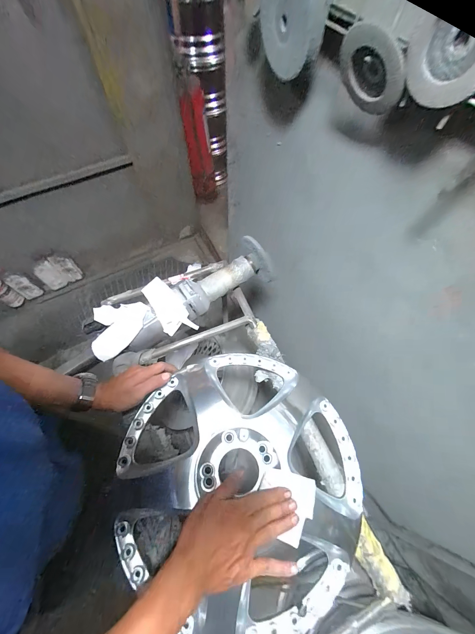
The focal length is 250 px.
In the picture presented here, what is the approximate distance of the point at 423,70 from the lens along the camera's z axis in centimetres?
26.5

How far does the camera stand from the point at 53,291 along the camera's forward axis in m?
1.34

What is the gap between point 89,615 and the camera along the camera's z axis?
1.238 ft

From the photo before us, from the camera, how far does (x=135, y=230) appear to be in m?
1.41

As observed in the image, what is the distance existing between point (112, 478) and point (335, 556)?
1.397ft

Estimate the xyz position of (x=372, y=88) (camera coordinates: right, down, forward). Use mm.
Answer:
(181, -308, 336)

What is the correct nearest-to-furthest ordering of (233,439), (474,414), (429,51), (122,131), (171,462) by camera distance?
(429,51), (171,462), (233,439), (474,414), (122,131)

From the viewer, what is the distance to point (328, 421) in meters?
0.49

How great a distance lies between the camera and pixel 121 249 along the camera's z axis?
1433 millimetres

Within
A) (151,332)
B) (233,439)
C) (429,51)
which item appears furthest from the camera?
(151,332)

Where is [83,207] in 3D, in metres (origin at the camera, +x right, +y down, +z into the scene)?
(-0.787, -0.560, 1.274)

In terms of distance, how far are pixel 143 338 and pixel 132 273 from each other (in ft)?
3.52

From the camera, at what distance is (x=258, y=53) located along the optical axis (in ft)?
1.53

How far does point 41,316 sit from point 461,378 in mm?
1737

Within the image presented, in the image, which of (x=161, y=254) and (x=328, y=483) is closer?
(x=328, y=483)

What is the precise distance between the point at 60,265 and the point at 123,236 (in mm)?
344

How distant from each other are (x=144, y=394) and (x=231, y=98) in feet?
2.62

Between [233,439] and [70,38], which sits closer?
[233,439]

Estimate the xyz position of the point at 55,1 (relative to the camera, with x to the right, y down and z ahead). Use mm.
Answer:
(-520, -899, 713)

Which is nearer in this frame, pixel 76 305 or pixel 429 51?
pixel 429 51

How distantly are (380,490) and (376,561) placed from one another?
1.478 ft

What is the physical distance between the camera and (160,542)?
0.42 meters

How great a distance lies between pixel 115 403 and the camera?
449 millimetres
